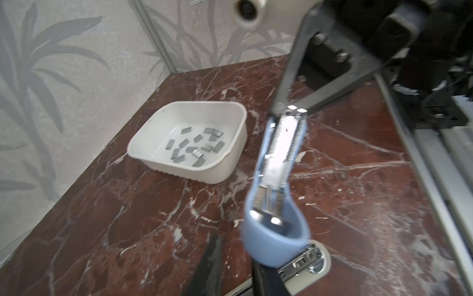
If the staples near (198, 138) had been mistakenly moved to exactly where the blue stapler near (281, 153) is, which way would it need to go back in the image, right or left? Left.
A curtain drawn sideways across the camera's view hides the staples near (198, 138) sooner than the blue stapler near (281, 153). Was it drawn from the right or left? Left.
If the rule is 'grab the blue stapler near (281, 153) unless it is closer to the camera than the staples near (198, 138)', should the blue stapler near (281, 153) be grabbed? No.
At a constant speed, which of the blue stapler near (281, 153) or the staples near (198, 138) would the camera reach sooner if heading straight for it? The blue stapler.
